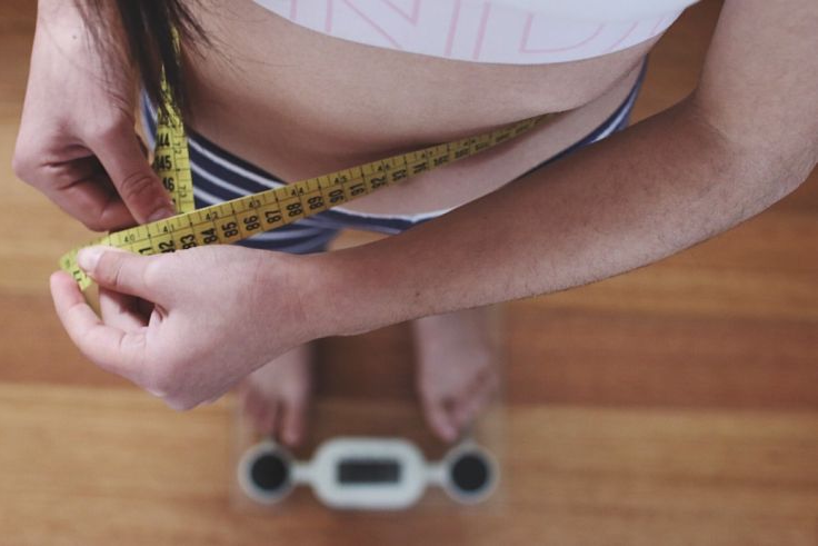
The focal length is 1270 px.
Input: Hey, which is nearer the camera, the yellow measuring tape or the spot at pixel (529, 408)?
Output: the yellow measuring tape
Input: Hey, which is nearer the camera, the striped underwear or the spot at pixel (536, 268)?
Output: the spot at pixel (536, 268)
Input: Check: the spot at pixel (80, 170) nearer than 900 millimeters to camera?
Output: yes
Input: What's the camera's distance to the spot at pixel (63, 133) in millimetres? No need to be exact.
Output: 619 millimeters
